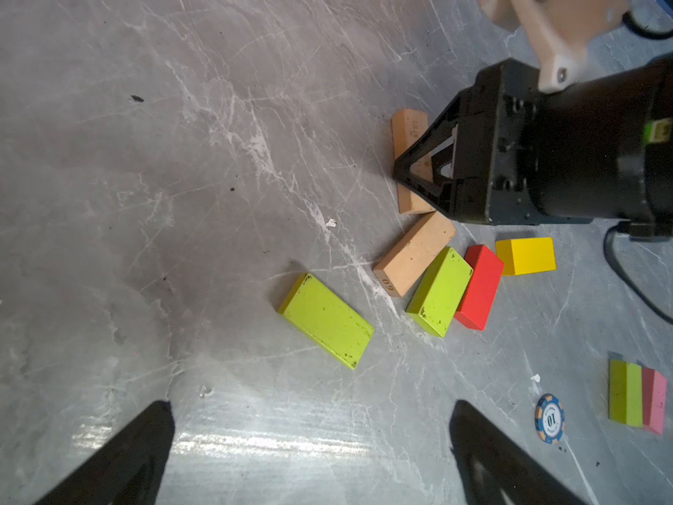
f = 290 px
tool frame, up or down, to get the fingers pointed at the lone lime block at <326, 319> Down
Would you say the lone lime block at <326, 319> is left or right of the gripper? Right
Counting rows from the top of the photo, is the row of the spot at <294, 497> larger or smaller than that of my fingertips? Larger
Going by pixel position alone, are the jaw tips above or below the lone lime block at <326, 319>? Below
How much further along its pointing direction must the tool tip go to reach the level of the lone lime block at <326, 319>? Approximately 8.4 cm
